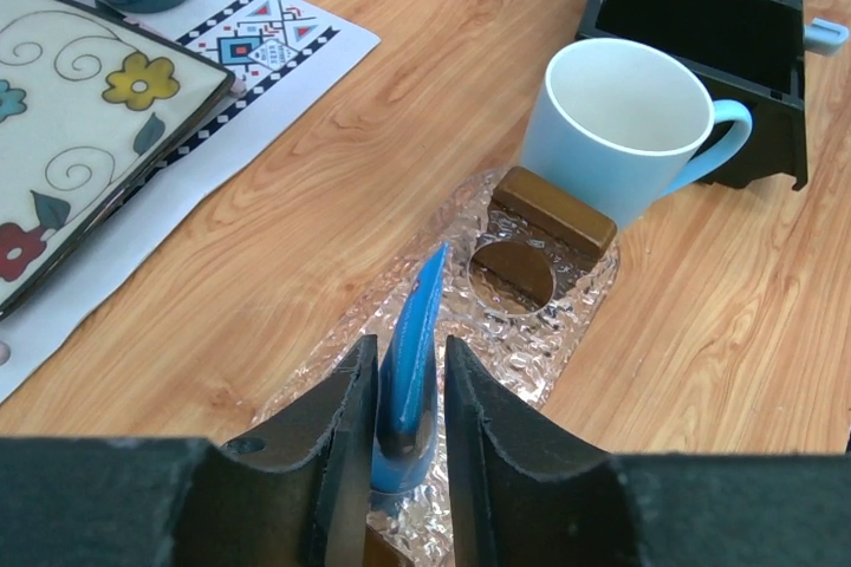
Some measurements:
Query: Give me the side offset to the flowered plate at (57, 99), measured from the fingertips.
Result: Roughly 232 millimeters to the left.
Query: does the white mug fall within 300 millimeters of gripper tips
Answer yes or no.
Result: Yes.
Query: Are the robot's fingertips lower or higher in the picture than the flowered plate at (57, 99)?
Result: In the picture, the robot's fingertips appear lower than the flowered plate at (57, 99).
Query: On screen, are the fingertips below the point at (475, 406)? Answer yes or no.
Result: No.
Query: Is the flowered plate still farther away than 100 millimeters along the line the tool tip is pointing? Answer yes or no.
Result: Yes.
